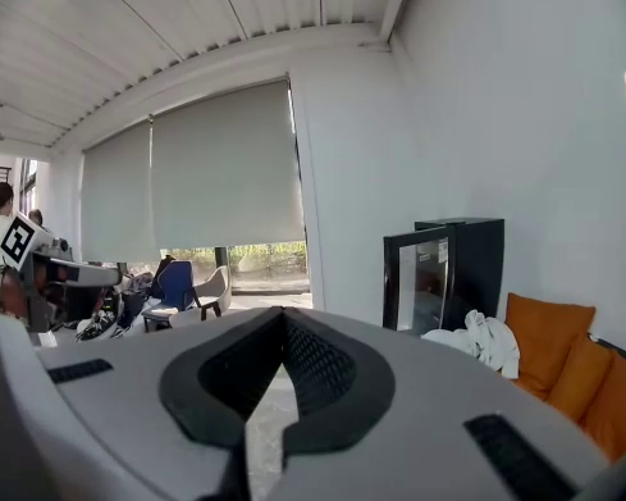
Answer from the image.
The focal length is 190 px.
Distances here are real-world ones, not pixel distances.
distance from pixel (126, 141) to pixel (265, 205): 2.13 meters
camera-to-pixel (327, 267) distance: 1.57 meters
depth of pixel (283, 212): 1.65 meters
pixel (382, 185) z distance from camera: 1.45 meters
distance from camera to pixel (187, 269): 1.65 meters
